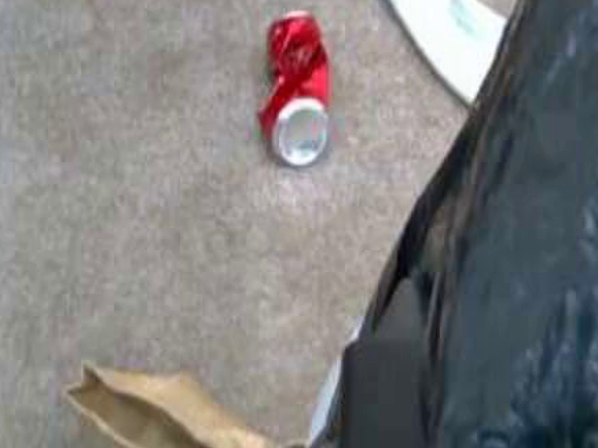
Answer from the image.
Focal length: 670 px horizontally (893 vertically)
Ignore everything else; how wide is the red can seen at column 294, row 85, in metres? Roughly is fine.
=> Close to 0.05m.
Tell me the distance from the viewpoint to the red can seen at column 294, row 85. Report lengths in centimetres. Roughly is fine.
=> Approximately 62cm.
